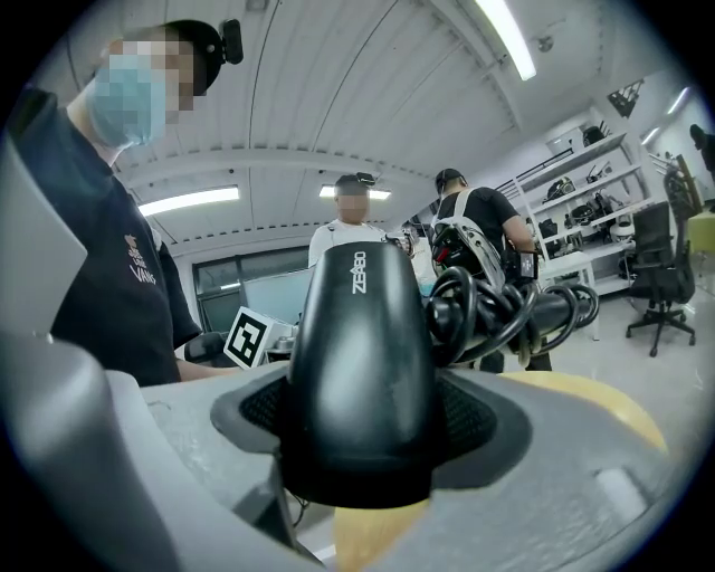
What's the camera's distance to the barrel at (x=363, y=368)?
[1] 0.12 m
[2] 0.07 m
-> 2
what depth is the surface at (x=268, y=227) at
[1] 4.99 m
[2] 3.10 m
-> 2
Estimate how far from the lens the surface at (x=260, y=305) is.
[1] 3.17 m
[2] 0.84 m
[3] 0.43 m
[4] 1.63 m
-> 1
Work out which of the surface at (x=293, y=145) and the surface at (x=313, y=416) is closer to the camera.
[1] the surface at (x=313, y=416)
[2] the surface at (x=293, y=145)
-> 1
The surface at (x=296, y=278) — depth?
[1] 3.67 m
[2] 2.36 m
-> 1
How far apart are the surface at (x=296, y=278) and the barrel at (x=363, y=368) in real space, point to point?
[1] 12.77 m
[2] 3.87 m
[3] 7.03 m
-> 2
